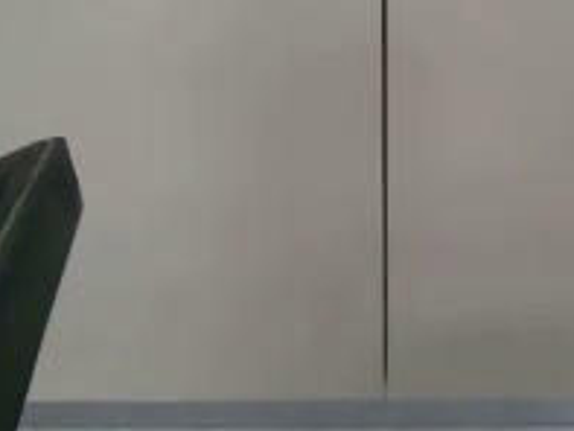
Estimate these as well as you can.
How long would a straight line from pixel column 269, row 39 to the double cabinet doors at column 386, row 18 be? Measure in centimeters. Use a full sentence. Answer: The distance from pixel column 269, row 39 to the double cabinet doors at column 386, row 18 is 6.1 cm.
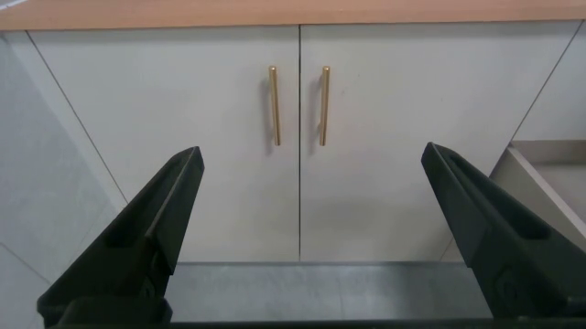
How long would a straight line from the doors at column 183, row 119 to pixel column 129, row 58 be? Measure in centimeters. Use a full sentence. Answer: The distance from the doors at column 183, row 119 to pixel column 129, row 58 is 12.1 cm.
